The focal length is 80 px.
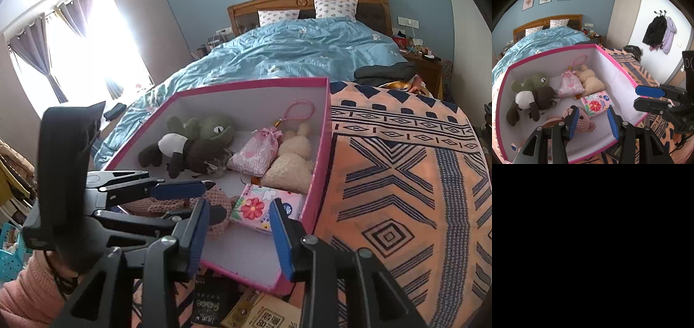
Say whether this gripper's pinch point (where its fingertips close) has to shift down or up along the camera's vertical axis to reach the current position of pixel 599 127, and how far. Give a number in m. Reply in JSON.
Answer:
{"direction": "down", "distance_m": 0.057}

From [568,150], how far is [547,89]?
14.6cm

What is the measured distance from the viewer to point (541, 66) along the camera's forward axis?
184 millimetres

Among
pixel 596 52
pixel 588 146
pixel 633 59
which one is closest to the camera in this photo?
pixel 588 146

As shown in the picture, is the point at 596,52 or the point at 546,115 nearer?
the point at 546,115

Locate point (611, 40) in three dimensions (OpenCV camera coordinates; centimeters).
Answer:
(49.7, -134.2, 183.5)

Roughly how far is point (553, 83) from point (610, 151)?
24.6 cm

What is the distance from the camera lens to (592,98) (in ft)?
0.620

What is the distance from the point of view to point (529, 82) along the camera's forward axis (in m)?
0.146

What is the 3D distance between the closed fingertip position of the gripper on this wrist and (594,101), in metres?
0.056

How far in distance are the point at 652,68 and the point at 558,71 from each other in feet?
5.033

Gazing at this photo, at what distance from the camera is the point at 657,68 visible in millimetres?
1014

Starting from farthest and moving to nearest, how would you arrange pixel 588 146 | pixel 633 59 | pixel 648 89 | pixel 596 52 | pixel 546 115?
pixel 633 59, pixel 596 52, pixel 546 115, pixel 588 146, pixel 648 89

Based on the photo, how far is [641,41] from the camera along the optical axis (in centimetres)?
109.8

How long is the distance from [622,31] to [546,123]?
81.30 inches

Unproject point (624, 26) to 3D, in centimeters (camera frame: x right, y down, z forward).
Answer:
(70.9, -145.9, 126.2)

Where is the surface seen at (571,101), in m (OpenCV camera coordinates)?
(-0.060, 0.032, 0.201)

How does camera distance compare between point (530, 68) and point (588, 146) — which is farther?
point (530, 68)

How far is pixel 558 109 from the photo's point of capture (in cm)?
17.9

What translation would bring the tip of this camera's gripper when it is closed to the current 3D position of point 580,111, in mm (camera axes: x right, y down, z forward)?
(-24, 8, 10)

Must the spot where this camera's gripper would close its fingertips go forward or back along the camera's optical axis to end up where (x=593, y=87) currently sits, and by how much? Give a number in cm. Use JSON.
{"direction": "forward", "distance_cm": 6.8}

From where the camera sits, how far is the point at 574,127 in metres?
0.078

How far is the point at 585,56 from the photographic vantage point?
0.237 meters

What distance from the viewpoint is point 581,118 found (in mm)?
135

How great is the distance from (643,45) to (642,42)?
0.058 metres

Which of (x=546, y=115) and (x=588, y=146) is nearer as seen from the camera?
(x=588, y=146)
